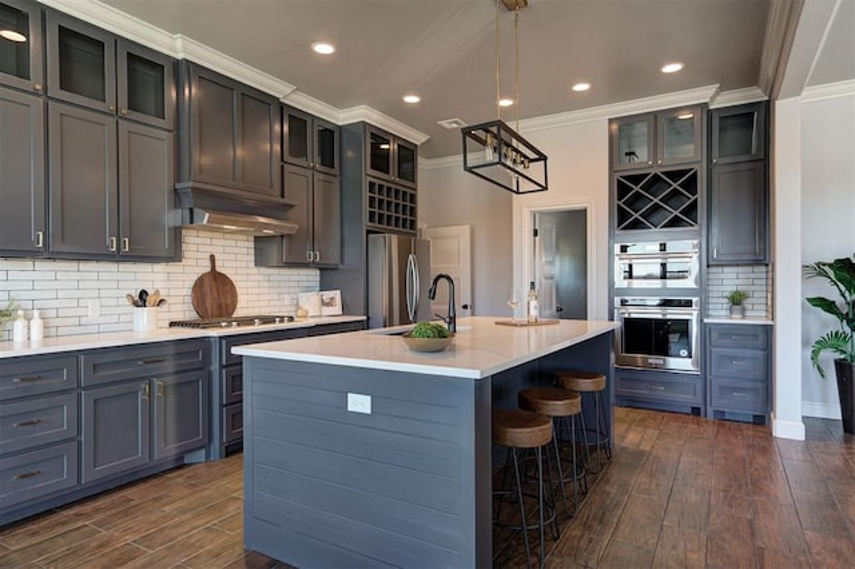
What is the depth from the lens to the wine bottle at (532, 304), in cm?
364.8
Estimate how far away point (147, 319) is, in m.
3.477
